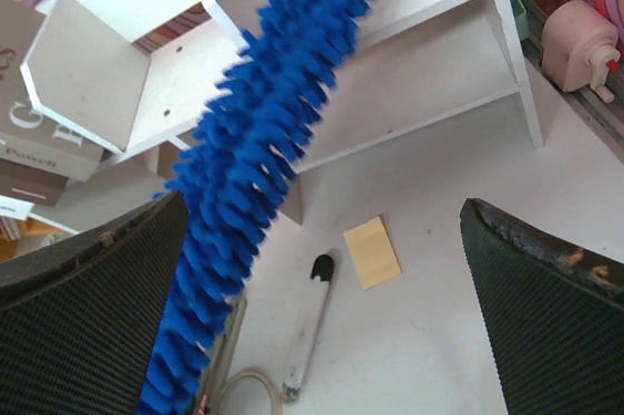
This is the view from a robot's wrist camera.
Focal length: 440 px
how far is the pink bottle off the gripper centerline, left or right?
right: 27 centimeters

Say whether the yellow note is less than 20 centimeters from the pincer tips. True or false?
false

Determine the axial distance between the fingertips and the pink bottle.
31 centimeters

